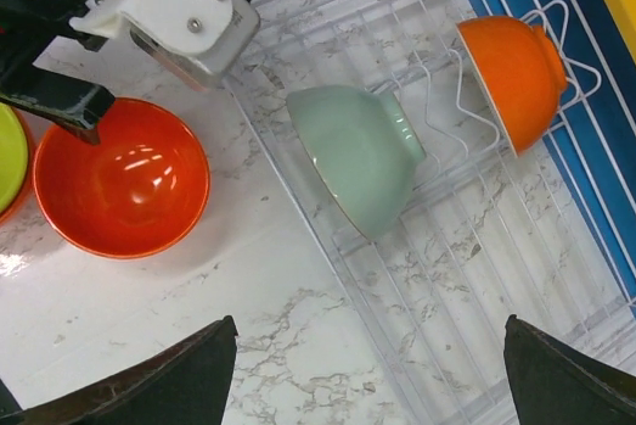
Which object is closer to the gripper's fingertips in 3D space, the pale mint bowl near [359, 139] or the orange bowl near [124, 196]? pale mint bowl
in the photo, does the lime green bowl near [7, 147] have to go down or up to get to the dish rack near [500, 235]? down
If the robot picked up the pale mint bowl near [359, 139], would it need to carry it left or right to reach the lime green bowl near [7, 147]? left
If you use the dish rack near [500, 235] as a reference, is the pale mint bowl near [359, 139] on the left or the right in the photo? left
Is the pale mint bowl near [359, 139] farther from the camera or closer to it than the dish rack near [500, 235]? closer
is the lime green bowl near [7, 147] closer to the camera than the dish rack near [500, 235] or farther? one word please closer
